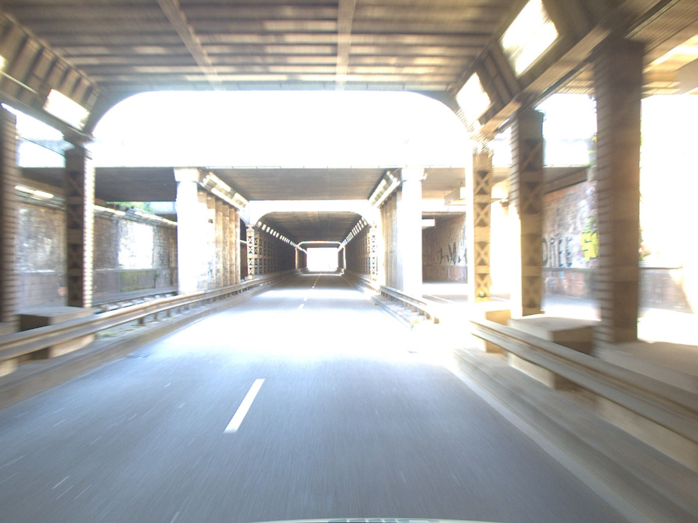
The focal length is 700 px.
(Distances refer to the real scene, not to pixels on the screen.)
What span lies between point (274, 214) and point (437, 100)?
1328 inches

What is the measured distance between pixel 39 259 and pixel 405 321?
15334 mm

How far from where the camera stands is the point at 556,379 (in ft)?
26.0

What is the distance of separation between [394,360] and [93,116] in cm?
725

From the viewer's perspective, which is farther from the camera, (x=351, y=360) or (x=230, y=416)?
(x=351, y=360)

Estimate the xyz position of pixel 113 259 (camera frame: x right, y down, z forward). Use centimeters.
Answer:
(-1197, -12, 3576)

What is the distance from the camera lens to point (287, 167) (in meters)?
23.9

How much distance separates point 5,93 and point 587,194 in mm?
19720

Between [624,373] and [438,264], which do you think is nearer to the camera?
[624,373]

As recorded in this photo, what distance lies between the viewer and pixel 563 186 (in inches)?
1127

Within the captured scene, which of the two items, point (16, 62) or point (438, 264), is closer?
point (16, 62)

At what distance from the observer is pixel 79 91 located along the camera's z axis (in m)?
12.4

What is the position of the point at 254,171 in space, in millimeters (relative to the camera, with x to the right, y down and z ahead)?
(-3379, -3068, 25158)

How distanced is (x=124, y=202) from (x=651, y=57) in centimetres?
3404

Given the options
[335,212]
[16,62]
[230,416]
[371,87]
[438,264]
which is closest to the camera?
[230,416]

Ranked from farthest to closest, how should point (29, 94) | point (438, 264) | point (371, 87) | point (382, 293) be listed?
point (438, 264), point (382, 293), point (371, 87), point (29, 94)

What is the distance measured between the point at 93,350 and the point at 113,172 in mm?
14574

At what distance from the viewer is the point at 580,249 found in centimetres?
2536

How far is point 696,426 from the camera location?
4.75 meters

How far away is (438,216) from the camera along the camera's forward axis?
47988mm

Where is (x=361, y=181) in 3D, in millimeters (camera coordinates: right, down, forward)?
(520, -3058, 28197)

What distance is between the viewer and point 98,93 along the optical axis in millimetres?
13259

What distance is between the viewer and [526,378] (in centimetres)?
873
